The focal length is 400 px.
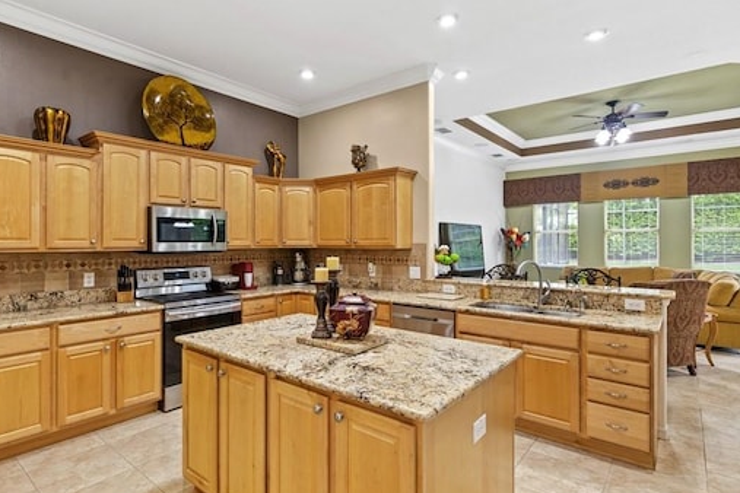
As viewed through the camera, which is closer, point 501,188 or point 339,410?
point 339,410

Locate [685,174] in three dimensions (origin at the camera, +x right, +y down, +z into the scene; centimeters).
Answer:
(528, -122, 714)

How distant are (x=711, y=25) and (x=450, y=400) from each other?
148 inches

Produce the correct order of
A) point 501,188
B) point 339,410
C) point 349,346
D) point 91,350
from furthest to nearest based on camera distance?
point 501,188 → point 91,350 → point 349,346 → point 339,410

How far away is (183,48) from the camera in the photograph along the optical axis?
3.52 m

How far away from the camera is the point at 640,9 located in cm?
305

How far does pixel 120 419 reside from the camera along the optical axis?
10.2 ft

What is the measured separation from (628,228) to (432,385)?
309 inches

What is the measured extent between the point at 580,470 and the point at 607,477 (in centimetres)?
15

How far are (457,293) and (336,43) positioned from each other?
2581mm

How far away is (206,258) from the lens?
418cm

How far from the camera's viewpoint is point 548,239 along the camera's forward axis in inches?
344

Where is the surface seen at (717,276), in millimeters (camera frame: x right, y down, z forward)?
(4981, 426, 6172)

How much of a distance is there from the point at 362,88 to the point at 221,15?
1.82m

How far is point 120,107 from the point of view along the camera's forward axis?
3.47 meters

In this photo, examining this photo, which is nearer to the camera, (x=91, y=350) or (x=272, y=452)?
(x=272, y=452)

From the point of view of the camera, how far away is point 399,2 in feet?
9.57

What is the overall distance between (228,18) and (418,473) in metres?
3.30

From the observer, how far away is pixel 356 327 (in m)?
2.03

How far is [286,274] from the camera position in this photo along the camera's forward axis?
5.01 metres

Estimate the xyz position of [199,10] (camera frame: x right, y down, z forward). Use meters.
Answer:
(-1.29, -1.78, 2.95)

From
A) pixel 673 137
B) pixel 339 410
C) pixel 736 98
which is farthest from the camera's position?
pixel 673 137

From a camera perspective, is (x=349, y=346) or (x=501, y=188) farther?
(x=501, y=188)
